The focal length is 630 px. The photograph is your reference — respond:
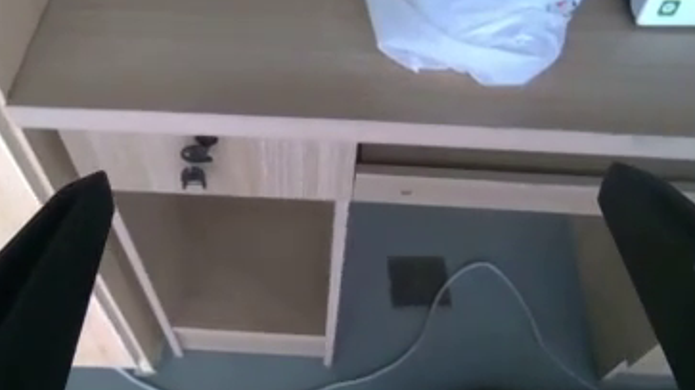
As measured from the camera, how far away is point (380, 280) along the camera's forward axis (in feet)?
4.063

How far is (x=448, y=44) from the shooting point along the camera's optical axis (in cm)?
53.8

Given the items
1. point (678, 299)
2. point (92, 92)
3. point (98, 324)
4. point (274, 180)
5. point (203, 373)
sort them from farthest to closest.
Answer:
point (203, 373) > point (98, 324) > point (274, 180) > point (92, 92) > point (678, 299)

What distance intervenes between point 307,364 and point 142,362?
28.9 centimetres

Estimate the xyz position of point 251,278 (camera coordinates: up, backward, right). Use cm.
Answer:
(-14.6, -109.5, -16.9)

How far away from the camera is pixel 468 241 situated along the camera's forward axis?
1.303 metres

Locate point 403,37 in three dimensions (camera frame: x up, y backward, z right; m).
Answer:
(0.133, -0.549, 0.045)

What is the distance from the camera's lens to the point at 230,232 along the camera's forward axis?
114.2 centimetres

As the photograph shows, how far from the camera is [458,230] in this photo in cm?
131.3

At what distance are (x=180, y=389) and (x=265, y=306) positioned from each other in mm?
219

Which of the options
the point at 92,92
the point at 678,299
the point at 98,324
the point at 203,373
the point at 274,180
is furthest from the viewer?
the point at 203,373

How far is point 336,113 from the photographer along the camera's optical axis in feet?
1.802

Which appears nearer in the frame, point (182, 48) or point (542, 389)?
point (182, 48)

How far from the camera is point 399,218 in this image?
131.5 cm

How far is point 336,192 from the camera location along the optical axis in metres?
0.657

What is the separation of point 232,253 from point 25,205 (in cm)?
51.3

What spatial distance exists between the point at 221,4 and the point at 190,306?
1.935ft

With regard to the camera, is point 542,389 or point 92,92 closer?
point 92,92

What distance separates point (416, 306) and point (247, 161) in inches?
27.10

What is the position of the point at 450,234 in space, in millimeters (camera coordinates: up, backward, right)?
(-81, -1309, 203)

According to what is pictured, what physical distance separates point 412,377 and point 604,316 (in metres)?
0.353

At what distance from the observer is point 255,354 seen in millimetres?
1138
